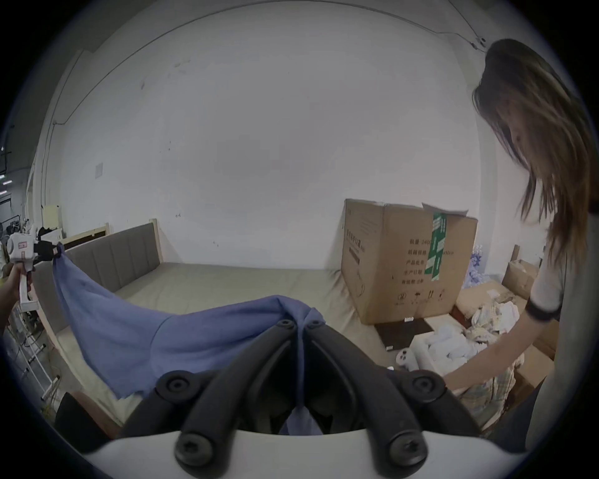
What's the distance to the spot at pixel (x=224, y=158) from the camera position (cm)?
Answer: Approximately 109.5 cm.
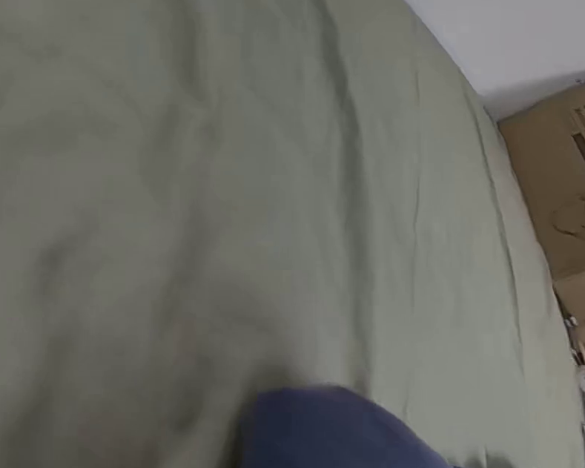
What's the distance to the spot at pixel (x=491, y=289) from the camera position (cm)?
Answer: Approximately 41.3 cm.
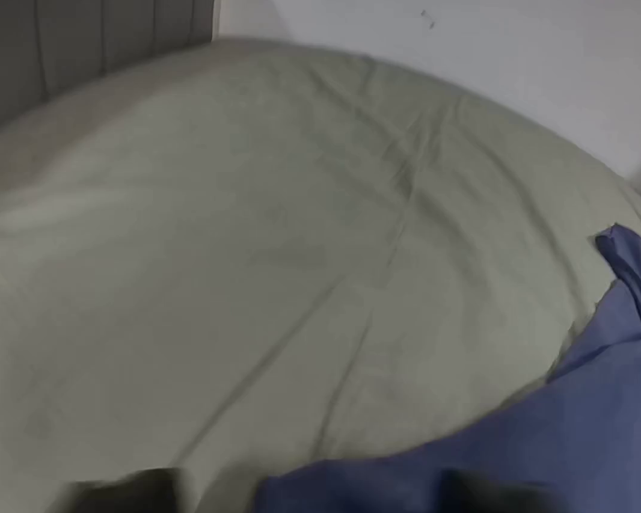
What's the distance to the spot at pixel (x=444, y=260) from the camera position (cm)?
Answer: Approximately 23.7 cm.
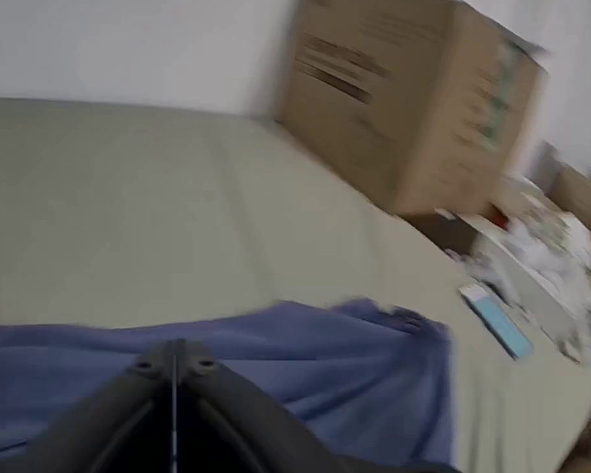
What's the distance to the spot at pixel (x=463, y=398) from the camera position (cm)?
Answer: Approximately 45.2 cm.
